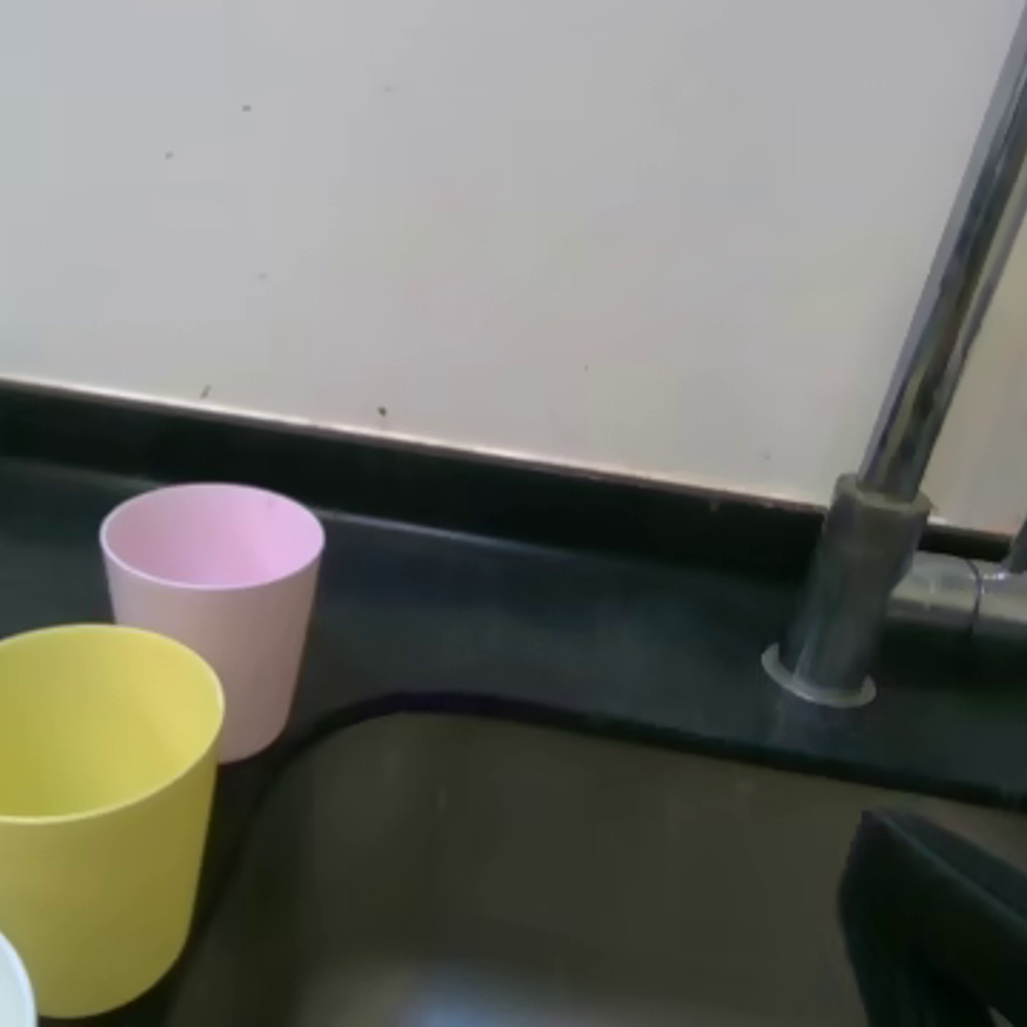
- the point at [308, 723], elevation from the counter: 0 mm
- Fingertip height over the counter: 164 mm
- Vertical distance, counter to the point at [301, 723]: 0 mm
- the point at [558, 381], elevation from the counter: 86 mm
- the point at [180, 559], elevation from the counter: 57 mm
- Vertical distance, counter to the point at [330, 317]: 103 mm
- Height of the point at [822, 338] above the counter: 128 mm
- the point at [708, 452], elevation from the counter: 60 mm
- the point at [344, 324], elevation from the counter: 100 mm
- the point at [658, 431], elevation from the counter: 68 mm
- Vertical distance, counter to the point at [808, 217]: 183 mm
